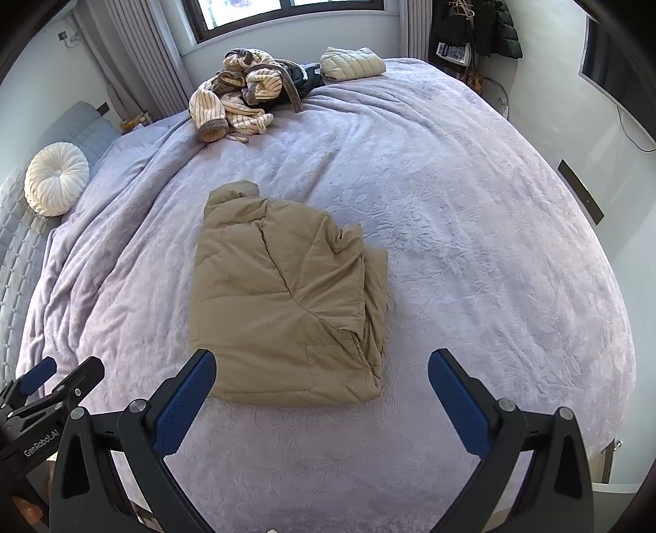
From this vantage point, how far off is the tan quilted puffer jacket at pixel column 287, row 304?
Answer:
It's roughly 300 mm from the lens.
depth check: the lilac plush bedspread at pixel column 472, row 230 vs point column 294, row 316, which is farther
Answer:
That's the lilac plush bedspread at pixel column 472, row 230.
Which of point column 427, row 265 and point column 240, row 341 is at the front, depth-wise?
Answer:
I'd say point column 240, row 341.
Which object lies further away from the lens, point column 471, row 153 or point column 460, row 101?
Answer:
Point column 460, row 101 is the more distant one.
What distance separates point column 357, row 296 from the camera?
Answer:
Roughly 309 mm.
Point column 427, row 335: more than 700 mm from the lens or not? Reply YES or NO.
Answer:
NO
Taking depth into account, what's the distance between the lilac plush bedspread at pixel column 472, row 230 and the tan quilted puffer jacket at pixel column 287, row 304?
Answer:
That's roughly 370 mm.
